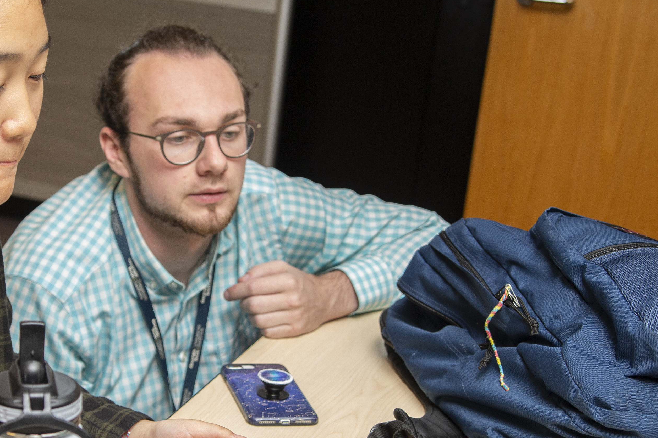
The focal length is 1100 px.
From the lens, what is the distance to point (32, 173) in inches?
154

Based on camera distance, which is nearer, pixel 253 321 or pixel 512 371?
pixel 512 371

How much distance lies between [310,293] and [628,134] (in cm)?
183

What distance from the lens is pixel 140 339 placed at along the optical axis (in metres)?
1.64

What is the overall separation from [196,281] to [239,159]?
0.66 ft

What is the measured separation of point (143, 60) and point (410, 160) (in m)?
1.89

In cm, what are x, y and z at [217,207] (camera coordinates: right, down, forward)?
(-17, -2, 170)

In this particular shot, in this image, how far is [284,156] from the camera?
3.70 metres

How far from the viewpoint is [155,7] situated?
11.8 ft

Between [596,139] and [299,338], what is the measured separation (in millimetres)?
1856

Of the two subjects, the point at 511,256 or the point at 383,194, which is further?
the point at 383,194

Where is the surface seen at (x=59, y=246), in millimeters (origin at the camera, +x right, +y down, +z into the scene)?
(-386, 38, 1554)

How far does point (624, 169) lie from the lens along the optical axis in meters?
3.24

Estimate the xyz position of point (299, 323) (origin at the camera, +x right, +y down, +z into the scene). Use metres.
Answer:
(-0.04, 0.15, 1.61)

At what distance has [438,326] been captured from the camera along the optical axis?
1446 mm

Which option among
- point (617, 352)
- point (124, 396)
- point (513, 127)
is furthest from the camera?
point (513, 127)

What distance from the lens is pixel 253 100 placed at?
11.4ft

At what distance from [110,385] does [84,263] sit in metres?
0.19

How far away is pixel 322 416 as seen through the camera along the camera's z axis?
1350 mm

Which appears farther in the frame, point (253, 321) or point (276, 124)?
point (276, 124)

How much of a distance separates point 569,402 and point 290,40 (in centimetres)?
255

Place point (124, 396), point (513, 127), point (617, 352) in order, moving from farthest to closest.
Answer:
point (513, 127), point (124, 396), point (617, 352)

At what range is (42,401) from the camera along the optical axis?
719mm
